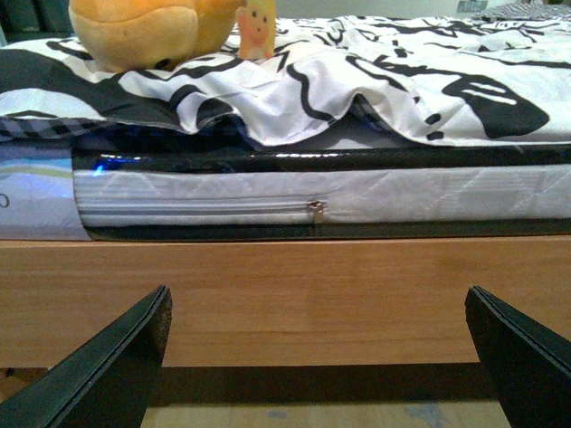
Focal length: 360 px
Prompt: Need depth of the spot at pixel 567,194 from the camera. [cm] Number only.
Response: 30.3

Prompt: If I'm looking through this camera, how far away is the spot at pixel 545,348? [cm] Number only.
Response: 7.3

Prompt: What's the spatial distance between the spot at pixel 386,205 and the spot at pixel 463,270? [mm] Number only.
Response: 104

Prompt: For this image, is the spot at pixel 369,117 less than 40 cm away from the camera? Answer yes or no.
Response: Yes.

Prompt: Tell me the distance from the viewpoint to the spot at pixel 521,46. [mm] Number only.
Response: 582

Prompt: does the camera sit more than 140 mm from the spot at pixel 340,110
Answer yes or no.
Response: Yes.

